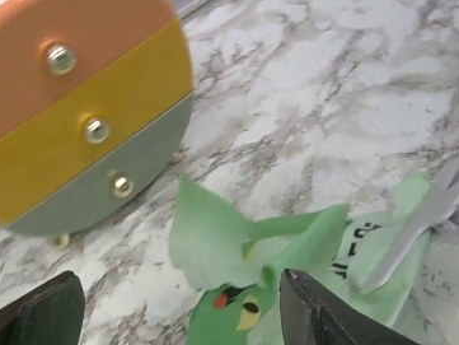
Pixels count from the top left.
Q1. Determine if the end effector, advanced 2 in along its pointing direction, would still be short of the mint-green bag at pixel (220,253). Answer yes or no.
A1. yes

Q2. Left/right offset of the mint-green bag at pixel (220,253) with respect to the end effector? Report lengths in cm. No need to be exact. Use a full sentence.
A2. The lateral shift required before the jaws line up with the mint-green bag at pixel (220,253) is 2 cm to the right.

